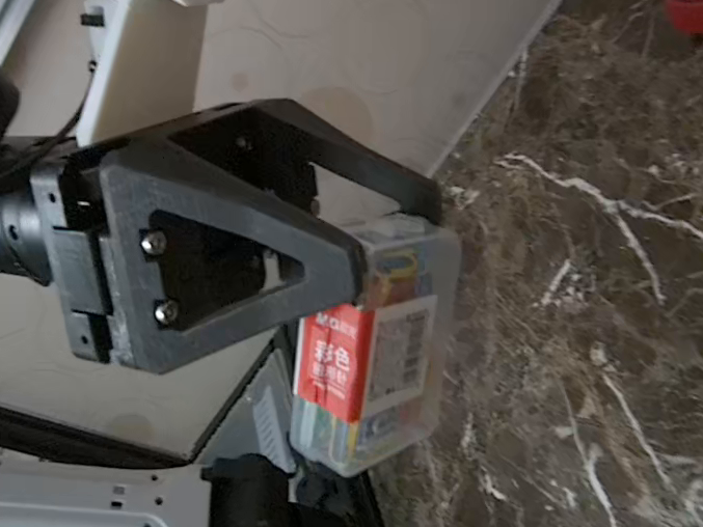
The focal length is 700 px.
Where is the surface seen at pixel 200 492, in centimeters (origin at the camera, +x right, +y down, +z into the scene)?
(-11.5, 16.2, 54.6)

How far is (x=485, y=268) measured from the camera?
62.2cm

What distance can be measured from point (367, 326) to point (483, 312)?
0.419 metres

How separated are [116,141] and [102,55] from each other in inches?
1.05

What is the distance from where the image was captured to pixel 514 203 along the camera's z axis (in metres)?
0.620

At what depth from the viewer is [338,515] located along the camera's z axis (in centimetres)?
62.8

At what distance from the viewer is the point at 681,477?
1.381 ft

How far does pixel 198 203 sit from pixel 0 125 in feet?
0.366

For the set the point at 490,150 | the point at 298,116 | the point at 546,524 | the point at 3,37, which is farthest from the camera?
the point at 490,150

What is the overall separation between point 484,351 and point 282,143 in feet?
1.213

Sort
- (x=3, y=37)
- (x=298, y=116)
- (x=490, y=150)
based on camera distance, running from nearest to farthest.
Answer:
1. (x=298, y=116)
2. (x=3, y=37)
3. (x=490, y=150)

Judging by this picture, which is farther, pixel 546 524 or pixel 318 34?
pixel 318 34

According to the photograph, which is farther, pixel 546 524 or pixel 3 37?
pixel 3 37

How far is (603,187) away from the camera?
54.5 centimetres

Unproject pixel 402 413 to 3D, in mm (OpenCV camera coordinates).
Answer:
(16, 43, 220)

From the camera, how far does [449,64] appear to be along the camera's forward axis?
0.747 m

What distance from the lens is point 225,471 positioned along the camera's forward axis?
566 millimetres

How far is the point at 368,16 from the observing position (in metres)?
0.696

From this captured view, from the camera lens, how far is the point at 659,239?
19.25 inches

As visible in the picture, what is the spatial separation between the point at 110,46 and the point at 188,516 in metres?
0.396

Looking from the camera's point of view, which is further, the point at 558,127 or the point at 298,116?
the point at 558,127

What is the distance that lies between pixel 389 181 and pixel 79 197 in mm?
101

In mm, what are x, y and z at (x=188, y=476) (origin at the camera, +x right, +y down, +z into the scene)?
(-126, 152, 551)
